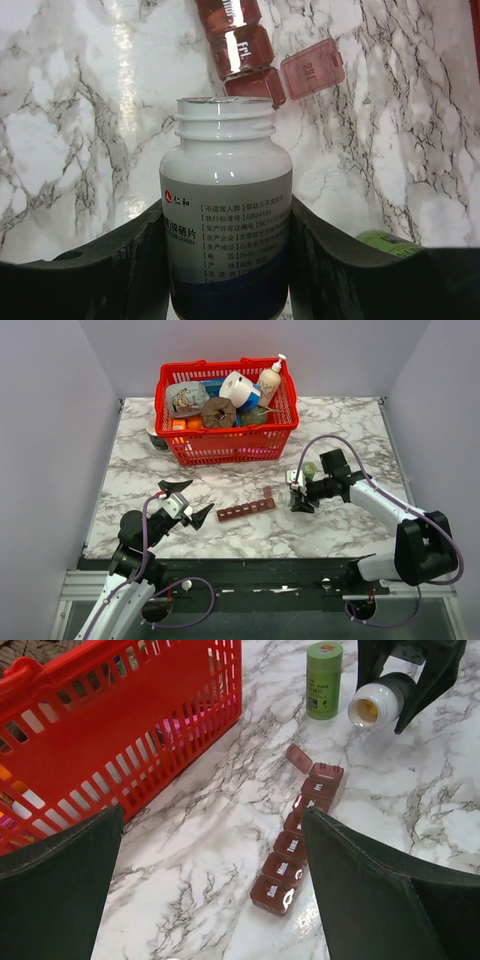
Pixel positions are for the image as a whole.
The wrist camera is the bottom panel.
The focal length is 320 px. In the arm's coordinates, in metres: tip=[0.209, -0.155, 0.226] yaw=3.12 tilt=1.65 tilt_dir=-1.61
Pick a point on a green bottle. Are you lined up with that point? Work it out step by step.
Green bottle: at (323, 679)
Going straight down, the gripper lands at: (262, 949)
Error right in the picture ≈ 0.124 m
Error up in the picture ≈ 0.321 m
Picture right, in the arm's axes = (cos(yaw), sin(yaw)) = (cos(3.12), sin(3.12)) = (-1.000, 0.022)
Picture up, in the arm's axes = (-sin(yaw), cos(yaw)) = (-0.022, -1.000)
Move = error right · picture right + error up · picture up = 0.124 · (-1.000, 0.022) + 0.321 · (-0.022, -1.000) = (-0.131, -0.318) m
Target = tip + move = (0.209, -0.155) + (-0.131, -0.318) = (0.078, -0.473) m
Distance to move = √((-0.131)² + (-0.318)²) = 0.344 m
Lined up (within 0.02 m)? 0.344 ≥ 0.02, so no
